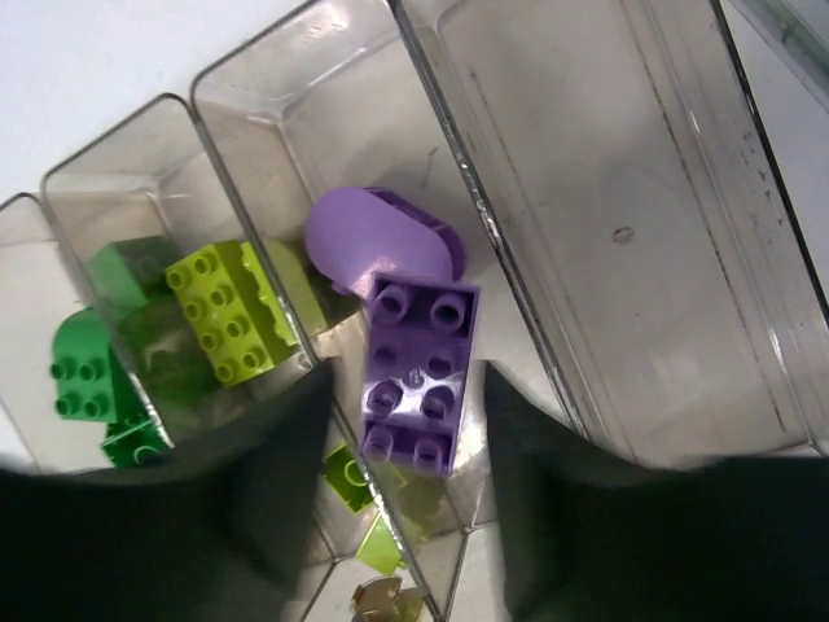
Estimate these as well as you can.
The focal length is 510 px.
On a centred gripper, which side is a bumper pad against the yellow-green brick at pixel column 216, row 292 least needed, right or left? Right.
Want the yellow-green brick at pixel column 216, row 292 farther from the image centre? Push it from which side, left or right? Right.
If both were the same real size, which would look smaller in the photo: the yellow-green brick at pixel column 216, row 292 or the purple lego at pixel column 421, row 318? The yellow-green brick.
